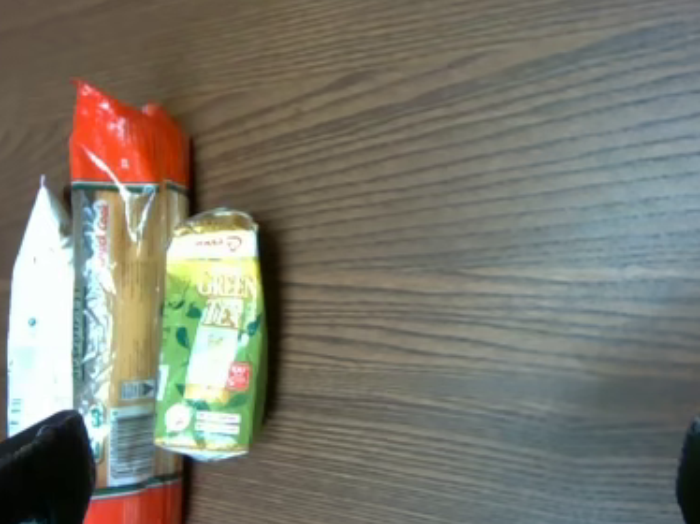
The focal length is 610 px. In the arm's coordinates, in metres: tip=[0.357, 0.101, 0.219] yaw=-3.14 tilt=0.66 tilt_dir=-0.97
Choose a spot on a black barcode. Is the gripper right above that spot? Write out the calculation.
Black barcode: at (131, 435)
Going straight down, the gripper lands at: (565, 337)
Offset right in the image ≈ -0.241 m
Offset up in the image ≈ -0.064 m
Image right, in the arm's axes = (cos(yaw), sin(yaw)) = (cos(-3.14), sin(-3.14)) = (-1.000, -0.002)
Image up, in the arm's axes = (-sin(yaw), cos(yaw)) = (0.002, -1.000)
Move = offset right × image right + offset up × image up = -0.241 × (-1.000, -0.002) + (-0.064) × (0.002, -1.000) = (0.241, 0.064) m
Target = tip + move = (0.357, 0.101) + (0.241, 0.064) = (0.598, 0.165) m
Distance to move = √(0.241² + 0.064²) = 0.249 m
Lined up (within 0.02 m)? 0.249 ≥ 0.02, so no
